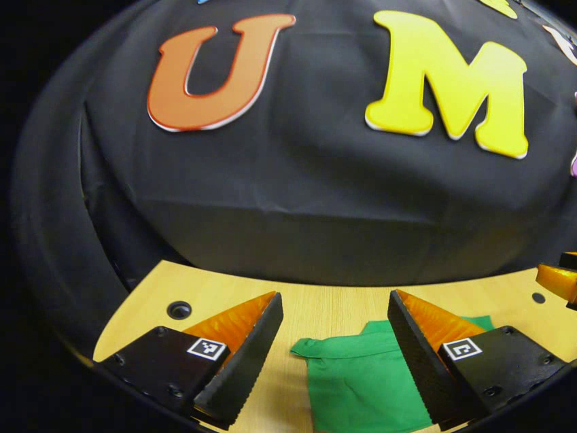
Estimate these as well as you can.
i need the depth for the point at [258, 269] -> 42.3 centimeters
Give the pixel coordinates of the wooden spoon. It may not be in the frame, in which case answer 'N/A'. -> N/A
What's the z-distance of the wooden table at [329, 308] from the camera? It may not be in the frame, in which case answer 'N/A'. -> 35.0 centimeters
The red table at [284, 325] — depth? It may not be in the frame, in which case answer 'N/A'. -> N/A
